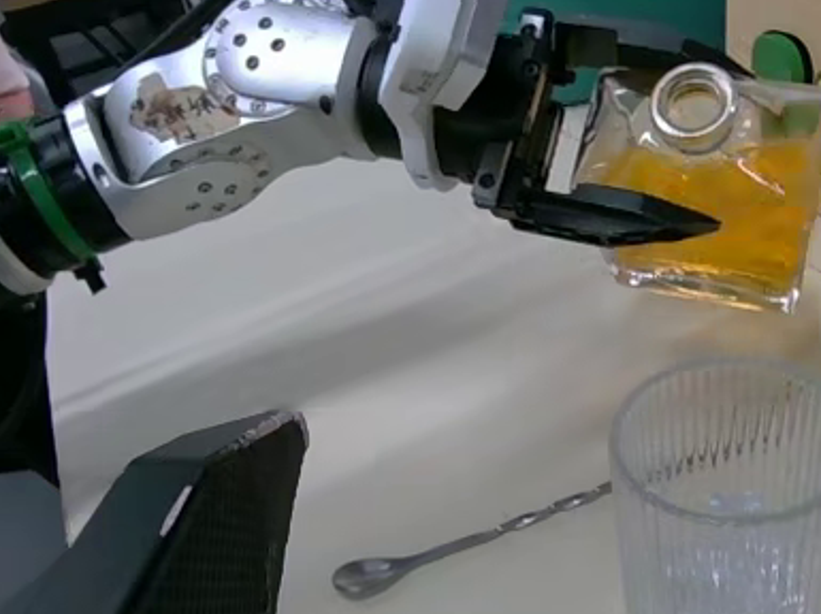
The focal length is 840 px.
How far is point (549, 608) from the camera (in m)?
0.302
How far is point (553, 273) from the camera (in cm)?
48.0
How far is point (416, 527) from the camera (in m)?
0.340
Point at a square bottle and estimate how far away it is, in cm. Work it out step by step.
Pixel: (713, 186)
Endpoints: (578, 156), (816, 203)
Size in pixels = √((816 − 578)² + (203 − 156)²) = 243 px
Actual size ≈ 9.3 cm
Depth = focal length × actual size / size in pixels = 840 × 9.3 / 243 = 32.1 cm
